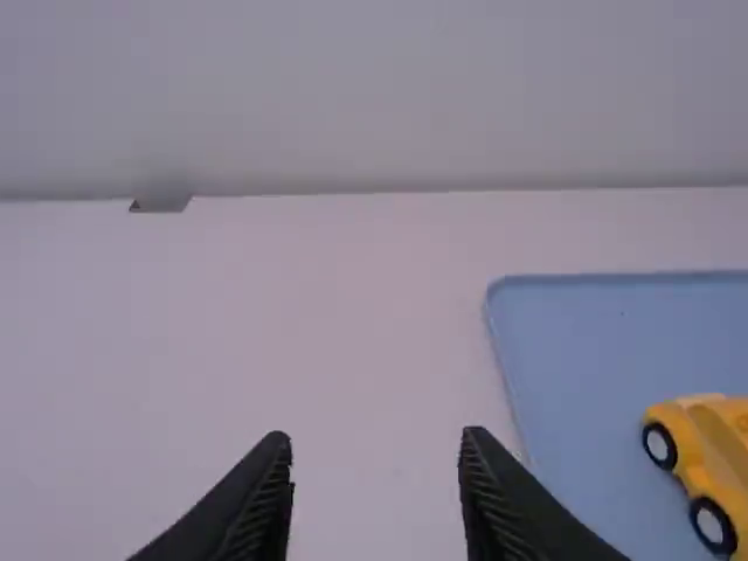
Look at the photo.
<question>Left or right of the claw is the wheel at 658,443?</question>
<answer>Right.</answer>
<question>How far to go forward till I'm level with the yellow car at 694,435?</question>
<answer>5.2 inches.</answer>
<question>Estimate the left/right move needed to align the gripper with the yellow car at 694,435.</question>
<answer>7.3 inches to the right.</answer>
<question>How much left-right adjustment before the fingers are lined up with the blue tray at 596,347?</question>
<answer>7.0 inches to the right.</answer>
<question>How far ahead of the fingertips, in the direction they point, is the blue tray at 596,347?</question>
<answer>9.6 inches.</answer>
<question>If I'm looking through this camera, how far away is the wheel at 658,443?</question>
<answer>11.5 inches.</answer>
